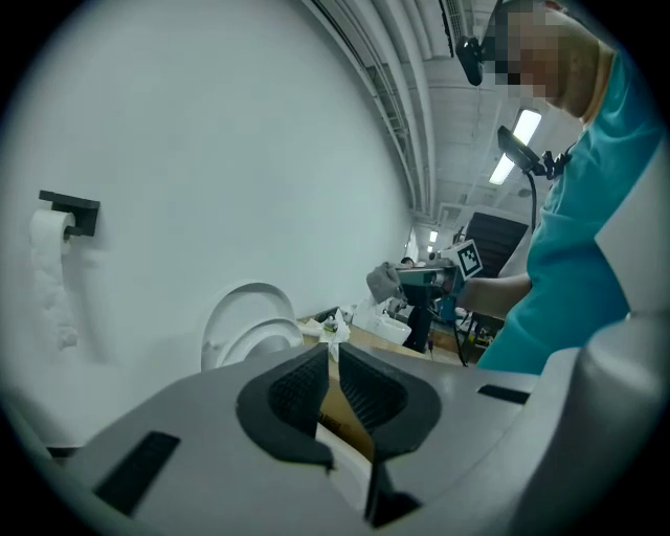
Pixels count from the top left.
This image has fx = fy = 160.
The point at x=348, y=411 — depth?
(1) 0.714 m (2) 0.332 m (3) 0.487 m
(3)
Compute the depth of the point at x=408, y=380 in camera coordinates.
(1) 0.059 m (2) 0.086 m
(1)
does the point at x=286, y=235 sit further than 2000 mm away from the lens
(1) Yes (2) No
(2)
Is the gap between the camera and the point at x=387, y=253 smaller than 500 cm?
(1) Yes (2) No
(1)
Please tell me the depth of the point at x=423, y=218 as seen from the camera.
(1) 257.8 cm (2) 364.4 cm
(2)
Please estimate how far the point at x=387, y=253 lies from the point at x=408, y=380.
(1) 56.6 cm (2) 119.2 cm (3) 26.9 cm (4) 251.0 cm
(4)
